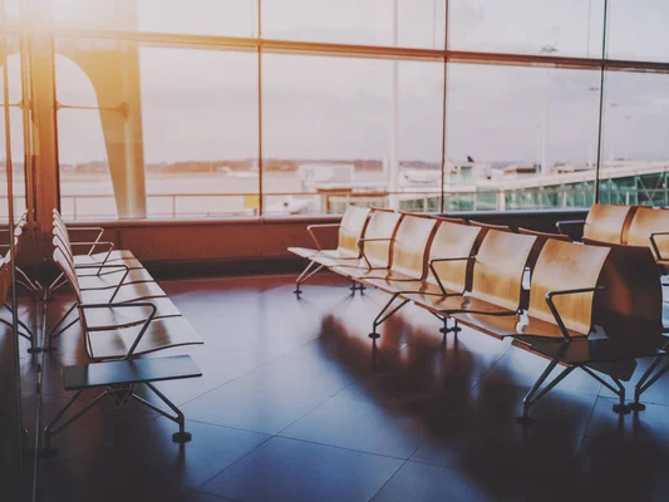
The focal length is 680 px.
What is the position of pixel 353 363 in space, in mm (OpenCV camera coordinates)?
(121, 726, 4402)

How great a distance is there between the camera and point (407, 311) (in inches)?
234

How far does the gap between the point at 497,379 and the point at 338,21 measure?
5.78 meters

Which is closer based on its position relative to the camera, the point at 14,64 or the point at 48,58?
the point at 14,64

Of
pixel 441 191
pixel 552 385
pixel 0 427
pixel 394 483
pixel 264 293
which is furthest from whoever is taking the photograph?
pixel 441 191

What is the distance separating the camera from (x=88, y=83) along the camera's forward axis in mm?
7603

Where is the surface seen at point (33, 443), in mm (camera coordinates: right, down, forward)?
(-1327, 849, 2970)

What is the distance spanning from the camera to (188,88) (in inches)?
328

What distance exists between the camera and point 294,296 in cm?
665

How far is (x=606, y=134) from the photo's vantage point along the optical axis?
32.8 ft

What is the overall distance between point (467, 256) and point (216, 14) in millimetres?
4865

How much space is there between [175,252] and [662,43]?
7.85 metres

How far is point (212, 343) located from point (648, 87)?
8597 mm

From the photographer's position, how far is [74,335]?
16.5 ft

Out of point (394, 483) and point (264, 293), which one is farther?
point (264, 293)

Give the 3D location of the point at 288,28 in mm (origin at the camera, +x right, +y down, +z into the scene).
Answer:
(-563, -2699, 8232)

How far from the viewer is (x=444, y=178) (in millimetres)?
9370

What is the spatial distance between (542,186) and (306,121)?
376 cm

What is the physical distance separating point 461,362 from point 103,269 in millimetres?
2892

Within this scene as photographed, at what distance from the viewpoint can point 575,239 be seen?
892 cm

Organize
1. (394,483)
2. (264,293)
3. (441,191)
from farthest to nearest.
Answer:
(441,191) → (264,293) → (394,483)

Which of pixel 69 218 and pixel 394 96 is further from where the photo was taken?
pixel 394 96

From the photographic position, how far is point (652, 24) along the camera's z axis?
1014 centimetres
